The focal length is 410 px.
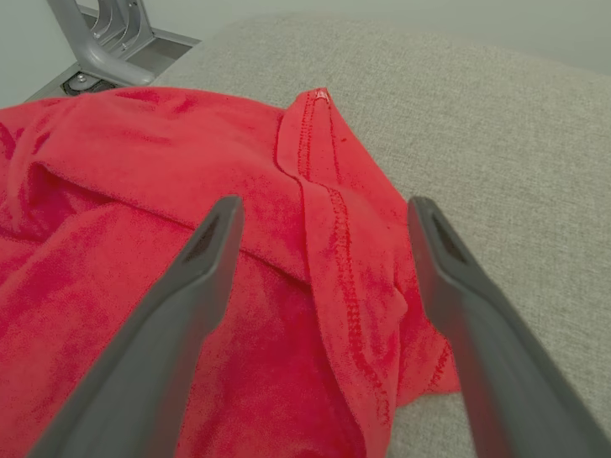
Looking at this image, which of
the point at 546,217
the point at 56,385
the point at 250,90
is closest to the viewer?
the point at 56,385

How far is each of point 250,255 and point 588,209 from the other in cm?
17.4

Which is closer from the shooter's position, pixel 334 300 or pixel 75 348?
pixel 75 348

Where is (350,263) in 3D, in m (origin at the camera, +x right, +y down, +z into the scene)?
(0.017, 0.013, 0.157)

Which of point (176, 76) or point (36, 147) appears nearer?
point (36, 147)

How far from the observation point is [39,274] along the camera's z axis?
5.13 inches

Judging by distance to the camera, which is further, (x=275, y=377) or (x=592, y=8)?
(x=592, y=8)

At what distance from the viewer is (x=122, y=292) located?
0.130 meters

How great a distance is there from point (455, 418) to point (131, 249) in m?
0.129

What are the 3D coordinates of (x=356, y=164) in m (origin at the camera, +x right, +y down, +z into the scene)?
(0.027, -0.034, 0.213)

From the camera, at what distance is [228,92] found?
27.2cm

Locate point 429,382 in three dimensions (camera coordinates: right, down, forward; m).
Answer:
(0.046, 0.056, 0.155)

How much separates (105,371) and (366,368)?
9.9cm

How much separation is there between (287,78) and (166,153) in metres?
0.147

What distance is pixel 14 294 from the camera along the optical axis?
0.127 metres

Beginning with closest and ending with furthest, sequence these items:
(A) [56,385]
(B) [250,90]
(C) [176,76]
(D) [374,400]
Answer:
(A) [56,385]
(D) [374,400]
(B) [250,90]
(C) [176,76]

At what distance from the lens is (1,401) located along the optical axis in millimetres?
112

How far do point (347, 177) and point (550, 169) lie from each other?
0.372 ft

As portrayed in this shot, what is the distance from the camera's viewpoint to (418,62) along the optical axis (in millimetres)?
283

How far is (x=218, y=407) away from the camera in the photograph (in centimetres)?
13.8

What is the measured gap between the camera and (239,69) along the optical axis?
11.39 inches

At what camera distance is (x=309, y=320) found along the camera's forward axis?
0.508ft

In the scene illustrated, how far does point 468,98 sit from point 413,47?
6.9 centimetres
